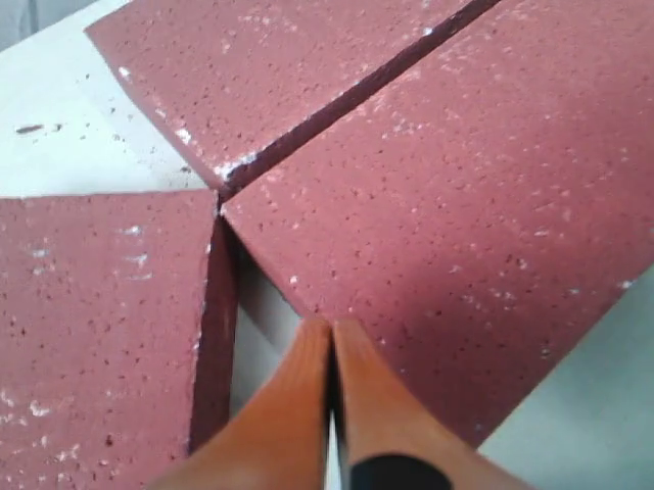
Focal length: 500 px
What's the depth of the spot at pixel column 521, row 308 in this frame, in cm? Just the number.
16.4

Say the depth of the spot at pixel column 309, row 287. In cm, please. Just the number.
17.4

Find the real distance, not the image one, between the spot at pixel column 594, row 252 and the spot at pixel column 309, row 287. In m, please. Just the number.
0.097

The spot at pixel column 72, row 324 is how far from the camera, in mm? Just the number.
173

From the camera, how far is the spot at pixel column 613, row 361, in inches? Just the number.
8.1

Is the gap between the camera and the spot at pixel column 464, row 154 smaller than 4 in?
No

